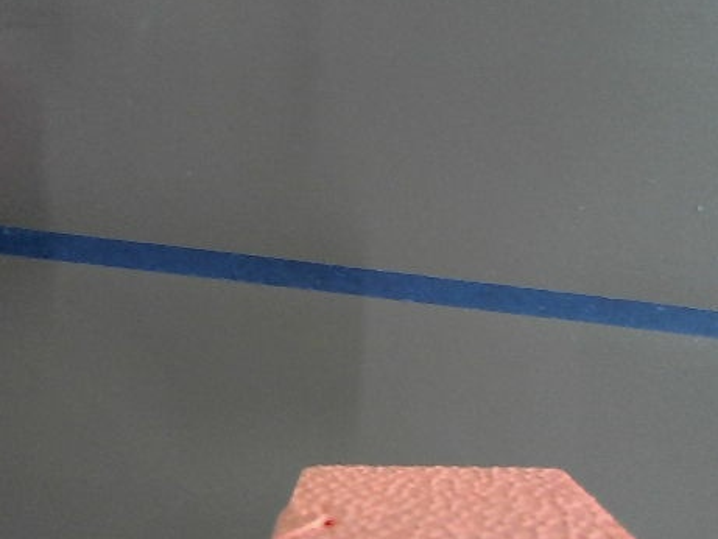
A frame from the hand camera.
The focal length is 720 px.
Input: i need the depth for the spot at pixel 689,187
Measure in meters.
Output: approximately 0.244 meters
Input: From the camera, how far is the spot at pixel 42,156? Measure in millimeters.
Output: approximately 239 millimeters
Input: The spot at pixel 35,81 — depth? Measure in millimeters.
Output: approximately 240 millimeters
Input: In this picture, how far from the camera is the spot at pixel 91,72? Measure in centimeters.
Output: approximately 24.0 centimeters
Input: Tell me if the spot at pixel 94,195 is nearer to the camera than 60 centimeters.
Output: yep
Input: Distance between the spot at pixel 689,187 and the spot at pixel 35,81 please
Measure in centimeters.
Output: approximately 22.0 centimeters
